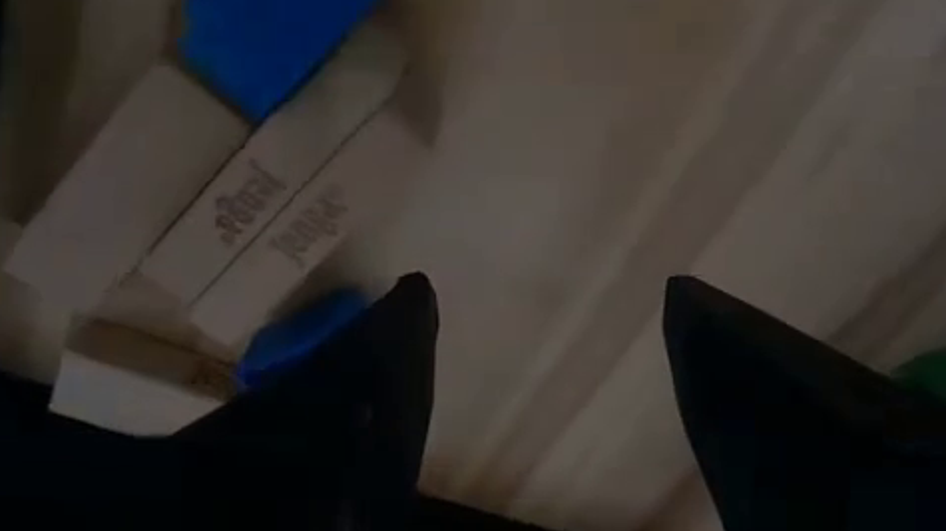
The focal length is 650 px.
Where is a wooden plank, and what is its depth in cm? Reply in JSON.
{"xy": [166, 142], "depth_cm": 13.6}
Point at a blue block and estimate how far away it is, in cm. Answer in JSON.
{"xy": [275, 10], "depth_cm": 11.5}
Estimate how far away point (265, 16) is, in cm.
11.6
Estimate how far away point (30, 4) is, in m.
0.141
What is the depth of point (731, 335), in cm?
8.3
